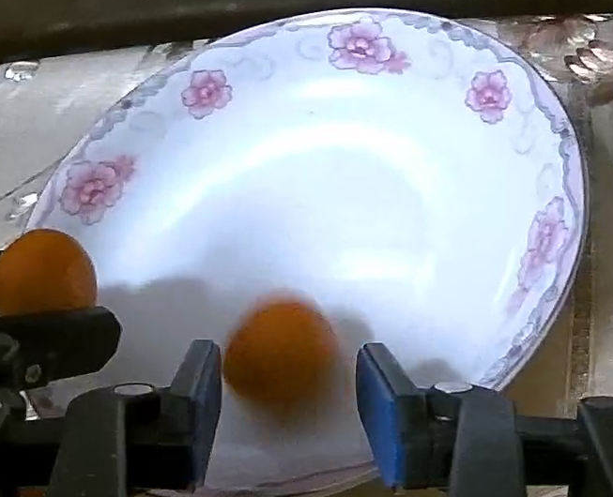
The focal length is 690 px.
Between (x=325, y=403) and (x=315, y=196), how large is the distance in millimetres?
91

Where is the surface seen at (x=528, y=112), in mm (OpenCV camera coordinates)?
(67, -40, 198)

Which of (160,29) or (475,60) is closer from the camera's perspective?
(475,60)

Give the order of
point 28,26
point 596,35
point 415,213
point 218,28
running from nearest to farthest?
point 415,213, point 596,35, point 218,28, point 28,26

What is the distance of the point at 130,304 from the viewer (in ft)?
0.752

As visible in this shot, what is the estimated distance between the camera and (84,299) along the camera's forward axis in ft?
0.618

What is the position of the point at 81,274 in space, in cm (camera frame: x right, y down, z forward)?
(-6.3, 0.8, 18.8)

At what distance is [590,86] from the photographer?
0.233 m

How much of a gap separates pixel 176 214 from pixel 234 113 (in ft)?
0.150

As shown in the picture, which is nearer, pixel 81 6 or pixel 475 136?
pixel 475 136

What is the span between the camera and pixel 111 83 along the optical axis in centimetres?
31.5

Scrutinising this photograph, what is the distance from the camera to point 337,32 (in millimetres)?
250

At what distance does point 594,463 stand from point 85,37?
33.3cm

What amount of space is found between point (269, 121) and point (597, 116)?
12.1 centimetres

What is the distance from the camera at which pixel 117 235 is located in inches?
9.61

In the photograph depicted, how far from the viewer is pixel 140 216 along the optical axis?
0.250 meters

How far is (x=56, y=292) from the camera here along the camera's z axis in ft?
0.593

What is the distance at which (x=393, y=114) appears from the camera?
9.45 inches

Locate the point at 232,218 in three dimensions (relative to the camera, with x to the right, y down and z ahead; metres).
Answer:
(-0.026, -0.010, 0.242)

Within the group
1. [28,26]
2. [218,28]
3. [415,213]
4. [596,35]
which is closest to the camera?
[415,213]

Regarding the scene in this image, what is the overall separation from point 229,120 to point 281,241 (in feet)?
0.199

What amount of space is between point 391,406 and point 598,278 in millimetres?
114

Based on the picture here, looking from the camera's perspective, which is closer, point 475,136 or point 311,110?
point 475,136
